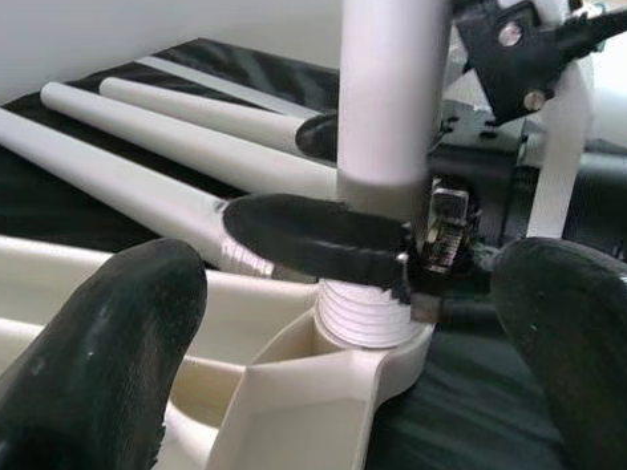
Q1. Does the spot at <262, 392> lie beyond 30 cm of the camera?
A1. No.

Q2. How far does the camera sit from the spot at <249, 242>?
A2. Approximately 21 cm.

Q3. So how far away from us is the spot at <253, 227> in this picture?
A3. Approximately 20 cm.

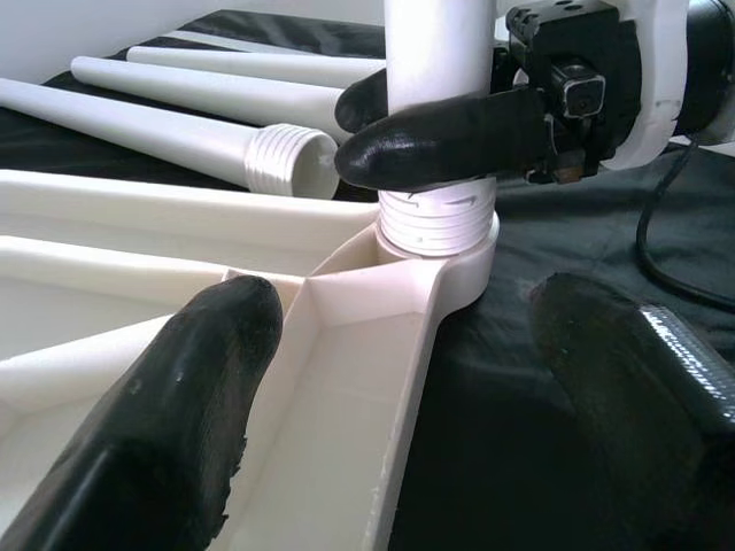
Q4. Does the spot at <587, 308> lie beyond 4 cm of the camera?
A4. Yes.

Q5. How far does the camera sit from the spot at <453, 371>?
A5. Approximately 22 cm.

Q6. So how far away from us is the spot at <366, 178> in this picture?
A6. Approximately 16 cm.

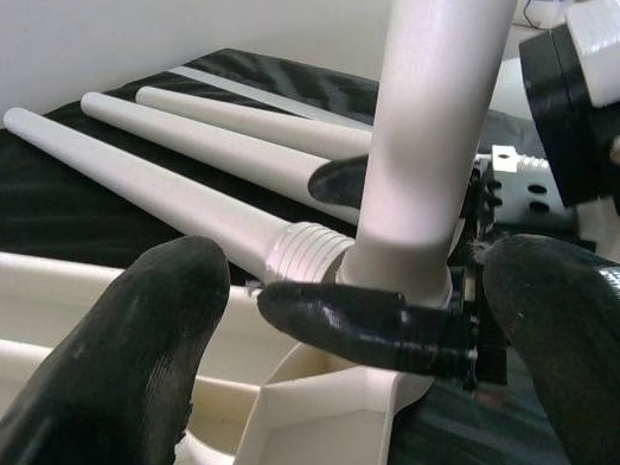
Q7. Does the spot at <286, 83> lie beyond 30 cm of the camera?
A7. Yes.

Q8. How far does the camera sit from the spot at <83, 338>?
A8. Approximately 6 cm.

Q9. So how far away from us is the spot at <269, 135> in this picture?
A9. Approximately 45 cm.

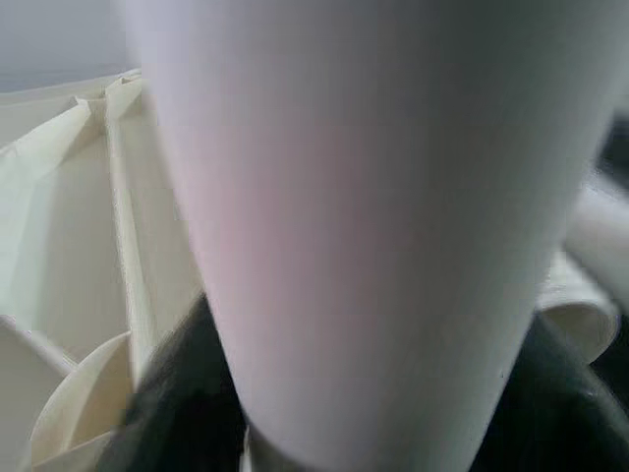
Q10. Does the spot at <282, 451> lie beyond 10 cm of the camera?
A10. No.

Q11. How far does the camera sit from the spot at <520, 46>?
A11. Approximately 4 cm.

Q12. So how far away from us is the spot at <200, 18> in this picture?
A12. Approximately 4 cm.

